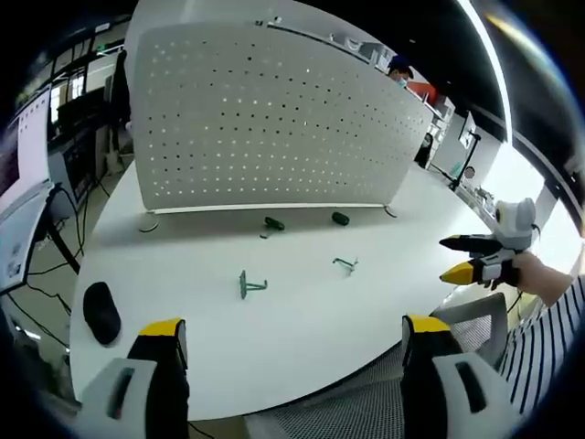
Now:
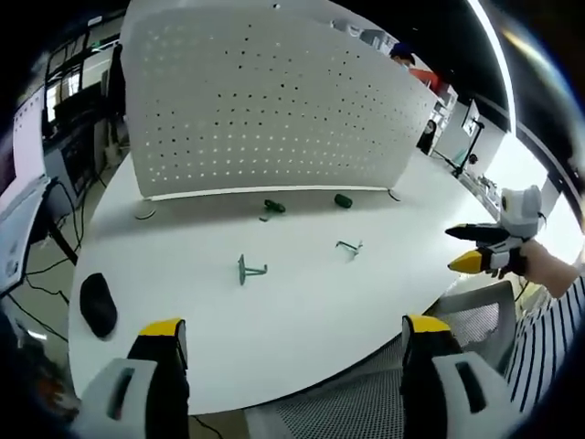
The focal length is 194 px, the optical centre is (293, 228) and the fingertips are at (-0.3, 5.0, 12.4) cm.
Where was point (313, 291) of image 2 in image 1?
[311, 305]
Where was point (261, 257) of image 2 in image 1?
[262, 273]
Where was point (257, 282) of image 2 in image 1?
[258, 296]
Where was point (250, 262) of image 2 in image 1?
[251, 278]
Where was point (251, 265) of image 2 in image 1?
[252, 281]
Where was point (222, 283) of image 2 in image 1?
[223, 297]
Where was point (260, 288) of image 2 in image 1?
[261, 302]
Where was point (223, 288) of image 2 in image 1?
[224, 302]
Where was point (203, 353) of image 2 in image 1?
[204, 361]
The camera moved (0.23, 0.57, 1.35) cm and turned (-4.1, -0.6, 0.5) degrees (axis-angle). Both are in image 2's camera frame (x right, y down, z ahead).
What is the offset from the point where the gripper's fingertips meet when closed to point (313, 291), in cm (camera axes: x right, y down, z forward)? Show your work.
In image 1: (311, 305)
Lens distortion: small
Without the rotation = (311, 305) rotated by (4.1, 0.6, -0.5) degrees = (313, 289)
Disparity in y = 289 − 291 = -2 px, too small to triangulate
Depth ≈ 28.0 cm
Right of the camera ≈ 3.1 cm
Down from the camera ≈ 9.4 cm
Offset = (right, down, depth) − fingertips = (3.1, 9.4, 28.0) − (-0.3, 5.0, 12.4) = (3.4, 4.4, 15.6) cm
Would closing now pinch that exact spot? no
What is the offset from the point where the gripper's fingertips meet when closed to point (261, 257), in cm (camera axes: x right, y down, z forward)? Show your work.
In image 1: (262, 273)
Lens distortion: small
Without the rotation = (262, 273) rotated by (4.1, 0.6, -0.5) degrees = (265, 259)
Disparity in x = 265 − 261 = 4 px, too small to triangulate
Depth ≈ 30.1 cm
Right of the camera = (x − centre x) × depth ÷ focal length = (261 − 293) × 30.1 ÷ 194 = -5.0 cm
Down from the camera = (y − centre y) × depth ÷ focal length = (257 − 228) × 30.1 ÷ 194 = 4.5 cm
Offset = (right, down, depth) − fingertips = (-5.0, 4.5, 30.1) − (-0.3, 5.0, 12.4) = (-4.7, -0.5, 17.7) cm
Would closing now pinch that exact spot? no
